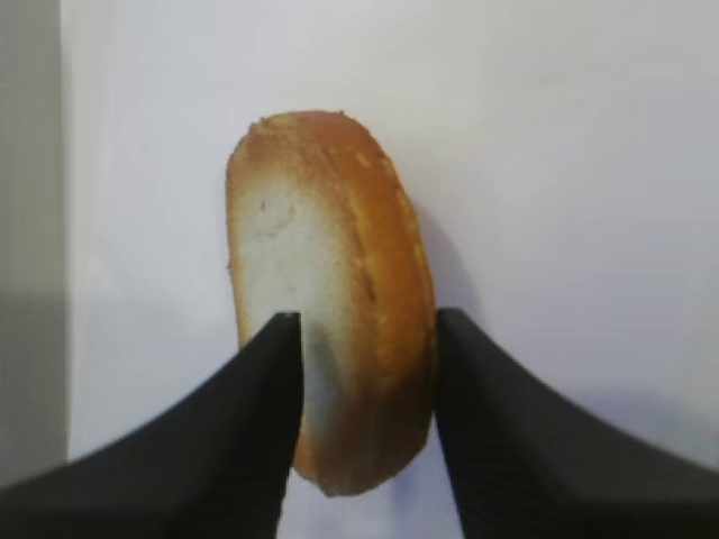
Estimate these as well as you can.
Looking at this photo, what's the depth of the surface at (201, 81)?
18.2 cm.

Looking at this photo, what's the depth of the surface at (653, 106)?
16.0 cm.

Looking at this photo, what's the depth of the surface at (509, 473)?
6.7 cm.

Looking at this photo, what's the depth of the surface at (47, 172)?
19.4 cm.

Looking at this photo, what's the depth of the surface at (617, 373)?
17.4 cm.

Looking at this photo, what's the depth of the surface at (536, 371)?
17.9 cm.

